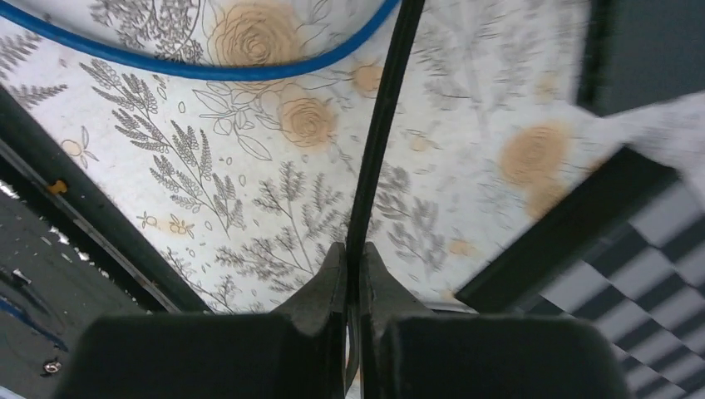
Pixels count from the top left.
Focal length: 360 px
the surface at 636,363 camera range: 320 mm.
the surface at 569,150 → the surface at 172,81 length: 231 mm.
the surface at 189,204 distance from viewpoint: 202 mm.
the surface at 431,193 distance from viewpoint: 226 mm.
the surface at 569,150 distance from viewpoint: 227 mm.
